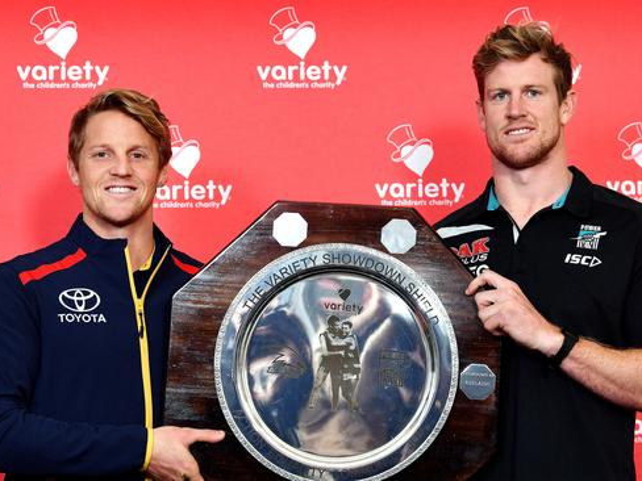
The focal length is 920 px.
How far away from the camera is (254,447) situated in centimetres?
176

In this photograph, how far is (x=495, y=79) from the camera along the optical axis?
2180mm

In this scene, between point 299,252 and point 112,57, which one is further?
point 112,57

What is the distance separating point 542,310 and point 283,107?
133cm

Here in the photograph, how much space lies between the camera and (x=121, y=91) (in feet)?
6.84

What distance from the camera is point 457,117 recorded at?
3048 mm

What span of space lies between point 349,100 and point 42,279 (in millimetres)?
1394

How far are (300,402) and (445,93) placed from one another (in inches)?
61.3

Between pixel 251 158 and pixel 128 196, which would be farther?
pixel 251 158

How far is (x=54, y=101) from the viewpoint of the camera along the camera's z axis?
9.76 ft

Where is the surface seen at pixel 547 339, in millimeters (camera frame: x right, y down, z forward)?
(460, 201, 1867)

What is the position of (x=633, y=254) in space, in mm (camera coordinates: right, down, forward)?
(694, 31, 2049)

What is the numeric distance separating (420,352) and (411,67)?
4.81 ft

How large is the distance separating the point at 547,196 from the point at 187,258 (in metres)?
0.87

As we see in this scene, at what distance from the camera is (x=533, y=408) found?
6.40 feet

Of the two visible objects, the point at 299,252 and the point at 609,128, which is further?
the point at 609,128

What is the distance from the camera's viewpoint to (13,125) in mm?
2961

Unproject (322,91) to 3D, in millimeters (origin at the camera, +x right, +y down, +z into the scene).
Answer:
(6, -494, 3045)

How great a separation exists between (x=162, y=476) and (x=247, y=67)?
1615 millimetres

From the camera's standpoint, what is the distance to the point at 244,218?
3008 millimetres

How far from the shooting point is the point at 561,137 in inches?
86.4
